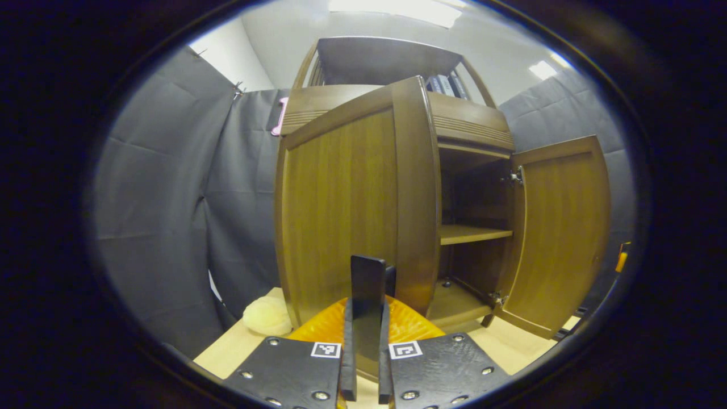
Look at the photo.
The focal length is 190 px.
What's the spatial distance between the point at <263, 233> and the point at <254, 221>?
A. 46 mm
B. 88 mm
B
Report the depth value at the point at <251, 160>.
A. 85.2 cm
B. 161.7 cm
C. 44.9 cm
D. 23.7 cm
A
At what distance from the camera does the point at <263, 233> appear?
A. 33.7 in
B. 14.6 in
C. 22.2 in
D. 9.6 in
A
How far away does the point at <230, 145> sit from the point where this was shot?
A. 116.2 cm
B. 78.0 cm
B
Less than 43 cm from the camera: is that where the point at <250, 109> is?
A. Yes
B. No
B
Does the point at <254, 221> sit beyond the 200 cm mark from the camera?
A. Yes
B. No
B
